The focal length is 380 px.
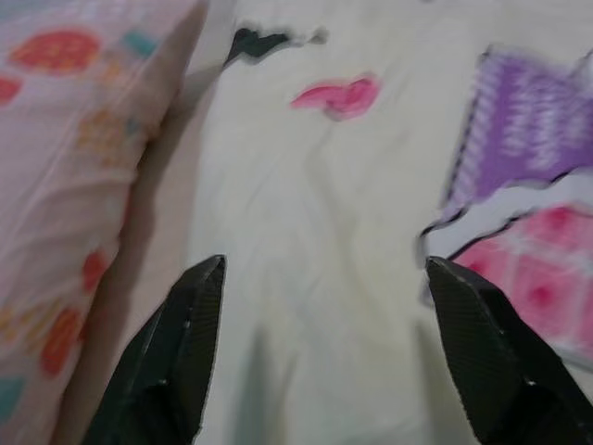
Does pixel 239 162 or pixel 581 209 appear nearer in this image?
pixel 581 209

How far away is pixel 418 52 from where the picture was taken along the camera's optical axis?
0.31 m

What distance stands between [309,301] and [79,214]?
136 mm

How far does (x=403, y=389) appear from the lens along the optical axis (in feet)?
0.51

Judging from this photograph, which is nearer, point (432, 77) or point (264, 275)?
point (264, 275)

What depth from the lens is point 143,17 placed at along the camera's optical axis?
15.16 inches

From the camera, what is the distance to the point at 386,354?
0.16m

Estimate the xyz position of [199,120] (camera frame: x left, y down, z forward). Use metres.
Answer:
(0.095, -0.089, 0.346)

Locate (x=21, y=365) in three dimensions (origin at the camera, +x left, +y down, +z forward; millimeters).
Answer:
(126, 68, 164)

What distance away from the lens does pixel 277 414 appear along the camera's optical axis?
0.523ft

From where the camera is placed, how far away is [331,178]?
0.23 m

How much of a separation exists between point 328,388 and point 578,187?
159 mm

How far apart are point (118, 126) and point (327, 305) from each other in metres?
0.21

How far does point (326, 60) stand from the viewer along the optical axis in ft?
1.17

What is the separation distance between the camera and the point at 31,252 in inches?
6.98

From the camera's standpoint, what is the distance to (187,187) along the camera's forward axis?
0.27 m

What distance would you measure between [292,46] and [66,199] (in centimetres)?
29.4

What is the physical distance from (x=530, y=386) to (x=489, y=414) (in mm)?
15

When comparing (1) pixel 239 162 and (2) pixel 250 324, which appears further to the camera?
(1) pixel 239 162

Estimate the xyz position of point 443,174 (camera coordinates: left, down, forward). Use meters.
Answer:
(-0.080, -0.022, 0.207)

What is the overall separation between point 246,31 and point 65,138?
30.6 centimetres
